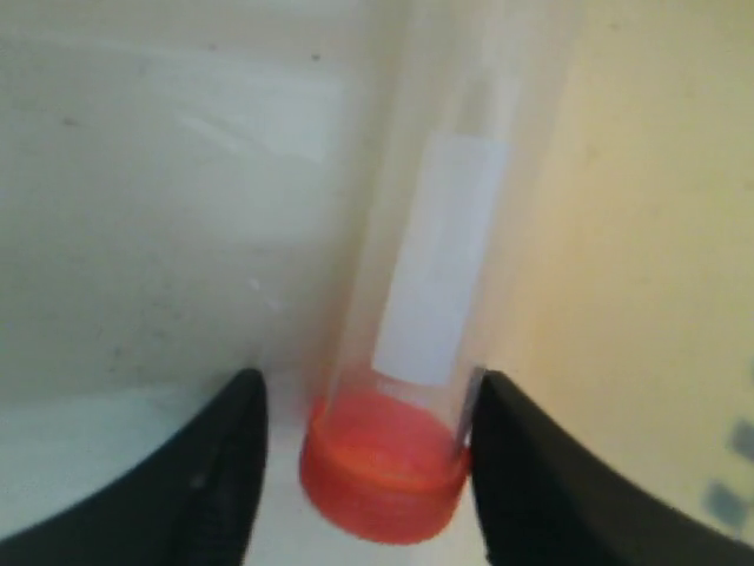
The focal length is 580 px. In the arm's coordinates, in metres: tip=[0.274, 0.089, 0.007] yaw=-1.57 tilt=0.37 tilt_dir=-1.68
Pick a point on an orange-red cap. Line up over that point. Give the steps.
Orange-red cap: pixel (383, 484)
Spot straight below the gripper: (372, 413)
Error right in the image ≈ -0.007 m
Error up in the image ≈ 0.002 m
Image right, in the arm's axes = (cos(yaw), sin(yaw)) = (cos(-1.57), sin(-1.57)) = (0.001, -1.000)
Image up, in the arm's axes = (-sin(yaw), cos(yaw)) = (1.000, 0.001)
Move = error right × image right + error up × image up = -0.007 × (0.001, -1.000) + 0.002 × (1.000, 0.001) = (0.002, 0.007) m
Target = tip + move = (0.274, 0.089) + (0.002, 0.007) = (0.276, 0.096) m
Length of the move = √(0.002² + 0.007²) = 0.007 m
Lined up before the move (within 0.02 m)? 0.007 < 0.02, so yes
